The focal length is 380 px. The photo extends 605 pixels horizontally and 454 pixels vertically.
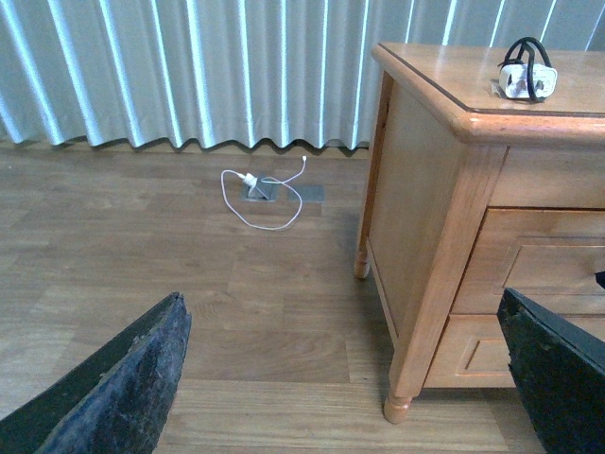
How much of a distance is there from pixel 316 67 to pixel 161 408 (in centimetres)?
143.6

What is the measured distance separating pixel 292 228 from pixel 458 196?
76.3 cm

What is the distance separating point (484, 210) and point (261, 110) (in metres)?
1.238

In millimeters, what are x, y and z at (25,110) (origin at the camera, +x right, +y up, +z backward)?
(-1064, 468, -1434)

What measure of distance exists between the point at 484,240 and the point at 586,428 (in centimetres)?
34.8

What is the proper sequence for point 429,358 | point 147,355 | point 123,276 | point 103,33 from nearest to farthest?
point 147,355 → point 429,358 → point 123,276 → point 103,33

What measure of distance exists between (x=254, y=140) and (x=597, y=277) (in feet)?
4.242

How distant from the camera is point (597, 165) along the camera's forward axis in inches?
13.46

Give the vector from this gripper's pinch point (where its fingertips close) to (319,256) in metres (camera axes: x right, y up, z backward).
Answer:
(0.038, -0.043, -0.893)

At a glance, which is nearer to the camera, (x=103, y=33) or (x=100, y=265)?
(x=100, y=265)

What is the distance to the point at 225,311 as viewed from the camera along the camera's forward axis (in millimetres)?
826

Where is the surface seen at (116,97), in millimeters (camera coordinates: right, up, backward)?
(-688, 498, -1388)

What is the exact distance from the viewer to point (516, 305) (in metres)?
0.092

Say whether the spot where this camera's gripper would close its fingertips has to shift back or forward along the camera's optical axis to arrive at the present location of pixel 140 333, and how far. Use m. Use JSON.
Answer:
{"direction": "back", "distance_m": 0.022}

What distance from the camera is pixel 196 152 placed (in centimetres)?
153.3

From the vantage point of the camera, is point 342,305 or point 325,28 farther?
point 325,28

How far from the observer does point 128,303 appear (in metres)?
0.836

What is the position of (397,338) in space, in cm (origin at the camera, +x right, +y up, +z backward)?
(14.8, -16.5, -58.7)

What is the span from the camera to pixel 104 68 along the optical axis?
1.336 m

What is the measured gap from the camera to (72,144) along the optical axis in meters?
1.533

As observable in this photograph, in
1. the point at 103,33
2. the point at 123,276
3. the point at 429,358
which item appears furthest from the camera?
the point at 103,33

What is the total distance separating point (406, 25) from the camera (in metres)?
1.281

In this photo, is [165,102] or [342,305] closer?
[342,305]

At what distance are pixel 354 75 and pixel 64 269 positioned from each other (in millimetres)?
1127

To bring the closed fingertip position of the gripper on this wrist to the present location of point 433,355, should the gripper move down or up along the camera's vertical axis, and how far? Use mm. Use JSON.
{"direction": "down", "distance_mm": 143}

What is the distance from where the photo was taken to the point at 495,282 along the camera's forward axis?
0.425 meters

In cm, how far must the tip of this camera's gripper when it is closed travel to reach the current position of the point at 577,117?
32.6
